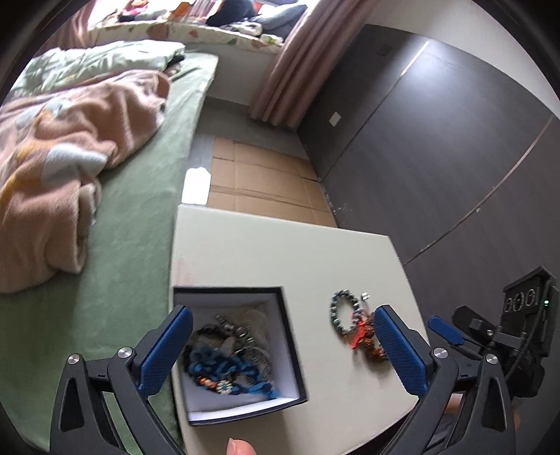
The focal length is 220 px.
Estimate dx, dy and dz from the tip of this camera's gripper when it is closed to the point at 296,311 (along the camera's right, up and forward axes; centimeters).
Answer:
(1.8, -5.1, 13.1)

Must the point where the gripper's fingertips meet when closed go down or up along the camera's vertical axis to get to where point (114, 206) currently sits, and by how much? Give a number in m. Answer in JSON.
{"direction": "up", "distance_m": 0.084}

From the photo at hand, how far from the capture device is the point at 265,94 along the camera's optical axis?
1.230 metres

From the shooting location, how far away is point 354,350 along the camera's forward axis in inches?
10.30

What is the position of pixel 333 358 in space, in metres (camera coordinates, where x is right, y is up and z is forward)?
(0.066, -0.148, 0.243)

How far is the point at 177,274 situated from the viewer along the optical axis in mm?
220

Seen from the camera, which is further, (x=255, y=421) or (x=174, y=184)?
(x=174, y=184)

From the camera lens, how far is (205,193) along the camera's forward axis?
0.892 m

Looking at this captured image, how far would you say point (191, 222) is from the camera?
265mm

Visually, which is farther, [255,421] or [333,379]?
[333,379]

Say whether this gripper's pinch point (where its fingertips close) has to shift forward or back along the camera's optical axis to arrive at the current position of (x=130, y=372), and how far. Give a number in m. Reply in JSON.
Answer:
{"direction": "back", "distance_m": 0.078}

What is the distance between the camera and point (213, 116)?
128.6 centimetres

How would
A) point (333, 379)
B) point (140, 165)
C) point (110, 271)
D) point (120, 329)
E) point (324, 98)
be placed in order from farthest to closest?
point (324, 98) > point (140, 165) > point (333, 379) > point (110, 271) > point (120, 329)

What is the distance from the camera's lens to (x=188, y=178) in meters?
0.894

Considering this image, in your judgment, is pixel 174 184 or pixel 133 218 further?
pixel 174 184

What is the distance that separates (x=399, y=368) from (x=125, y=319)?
0.754 ft

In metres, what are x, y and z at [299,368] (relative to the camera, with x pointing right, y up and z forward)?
(0.015, -0.110, 0.166)

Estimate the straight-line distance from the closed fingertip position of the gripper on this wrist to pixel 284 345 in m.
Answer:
0.081

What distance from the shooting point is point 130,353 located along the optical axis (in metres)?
0.060

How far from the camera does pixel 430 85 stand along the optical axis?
1.911ft

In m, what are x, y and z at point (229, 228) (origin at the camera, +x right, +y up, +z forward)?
(-0.071, 0.020, 0.287)

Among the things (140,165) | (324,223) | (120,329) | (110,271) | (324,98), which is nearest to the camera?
(120,329)

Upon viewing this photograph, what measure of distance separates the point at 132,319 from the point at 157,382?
0.149m

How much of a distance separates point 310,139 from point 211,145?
2.453 feet

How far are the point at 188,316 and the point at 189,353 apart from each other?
0.107 metres

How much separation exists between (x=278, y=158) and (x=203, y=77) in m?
0.739

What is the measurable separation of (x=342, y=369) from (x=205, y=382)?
175 millimetres
